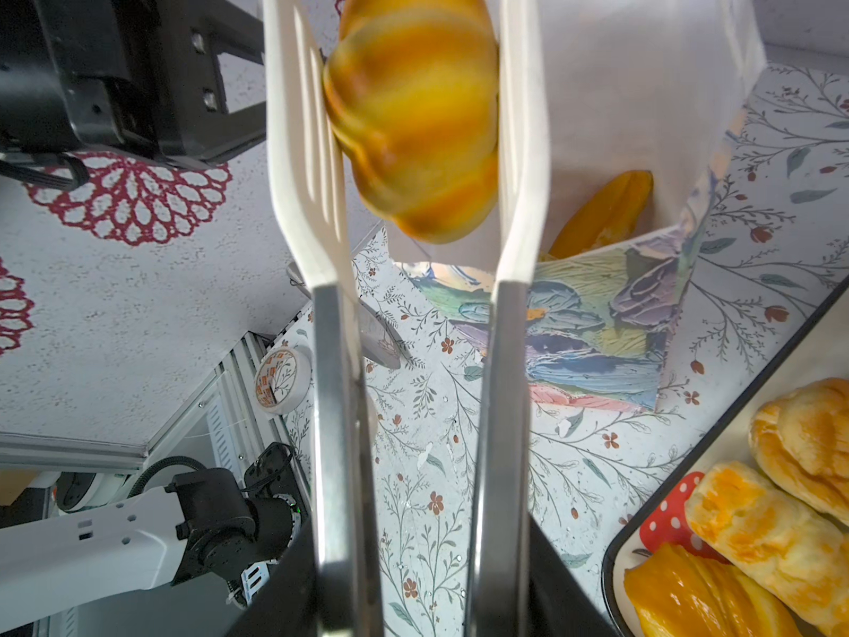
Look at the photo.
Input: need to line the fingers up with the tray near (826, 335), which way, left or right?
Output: Looks like right.
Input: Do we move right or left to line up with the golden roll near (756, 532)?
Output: It's right for the golden roll near (756, 532).
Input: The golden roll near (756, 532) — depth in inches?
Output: 8.9 inches or so.
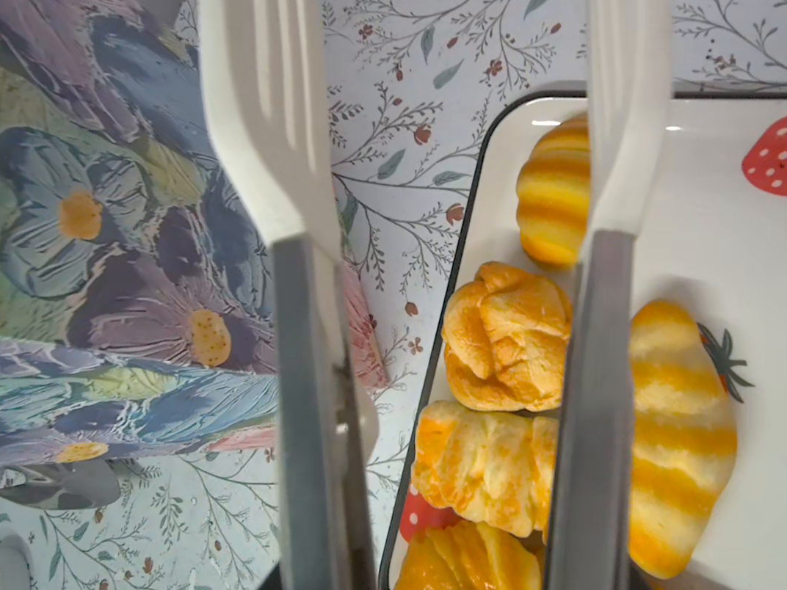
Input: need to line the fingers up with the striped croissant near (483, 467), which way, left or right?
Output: Looks like right.
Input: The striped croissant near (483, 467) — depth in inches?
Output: 10.9 inches or so.
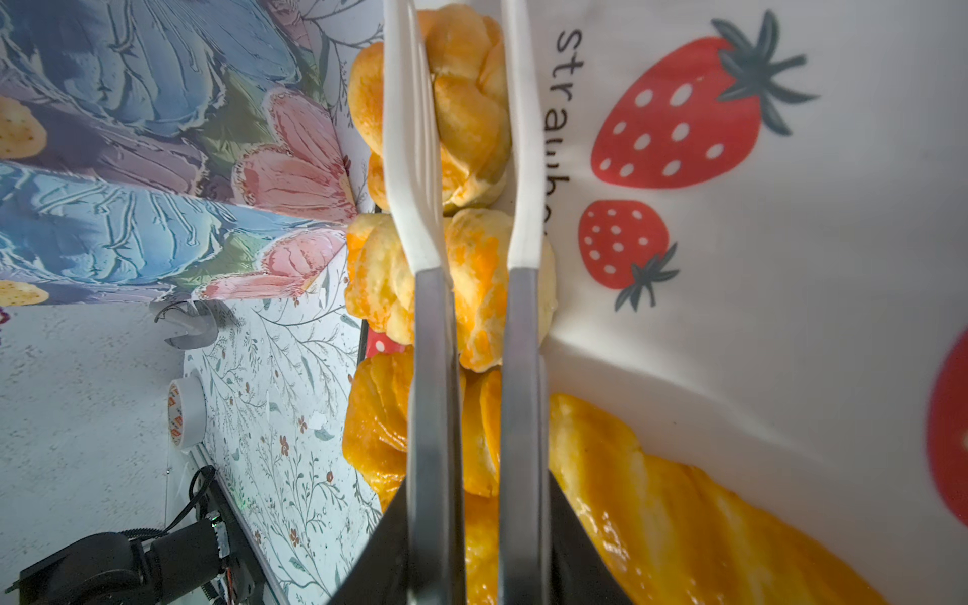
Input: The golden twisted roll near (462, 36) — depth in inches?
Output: 5.1 inches or so.
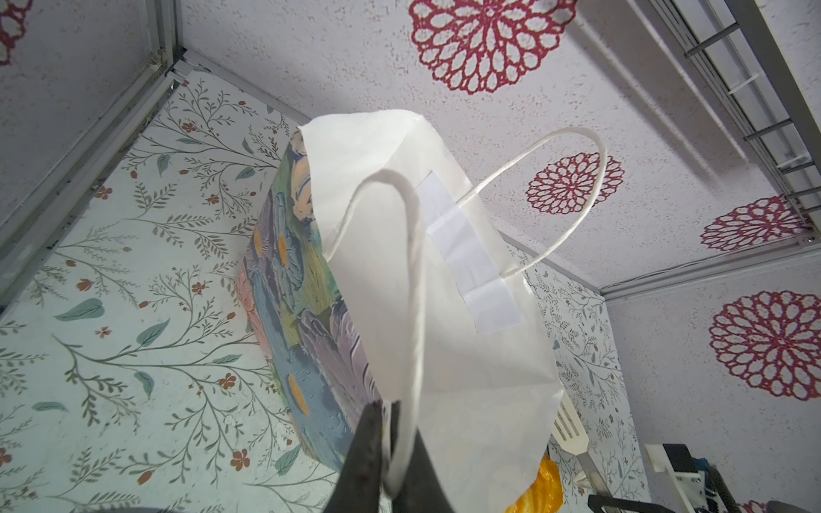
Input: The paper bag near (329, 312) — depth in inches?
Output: 5.8 inches or so.
